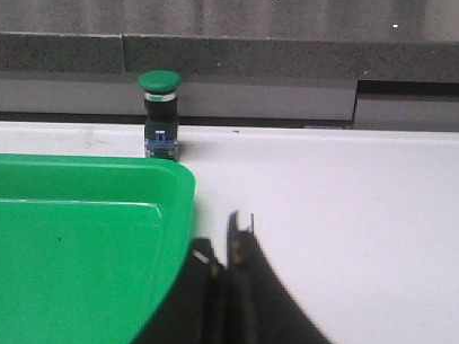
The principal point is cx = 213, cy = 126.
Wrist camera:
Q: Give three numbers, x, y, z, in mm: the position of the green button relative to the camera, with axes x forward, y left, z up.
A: (473, 45, 37)
